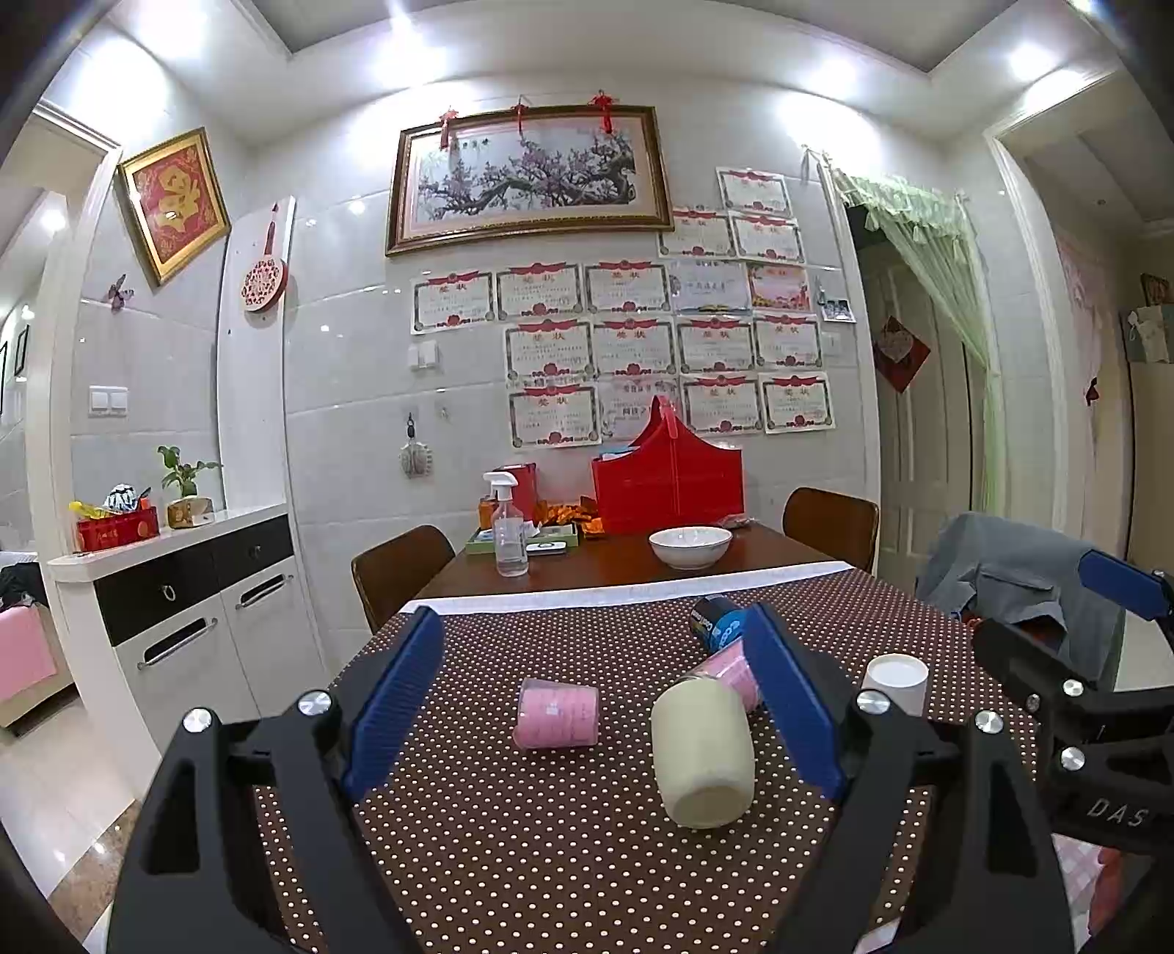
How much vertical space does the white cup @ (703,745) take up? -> I'd say 7.5 cm.
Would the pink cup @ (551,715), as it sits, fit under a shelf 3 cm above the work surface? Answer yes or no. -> No.
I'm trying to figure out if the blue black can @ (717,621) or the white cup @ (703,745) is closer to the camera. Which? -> The white cup is the nearer one.
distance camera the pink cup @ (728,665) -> About 37.4 cm.
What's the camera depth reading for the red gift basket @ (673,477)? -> The red gift basket @ (673,477) sits about 122.2 cm away.
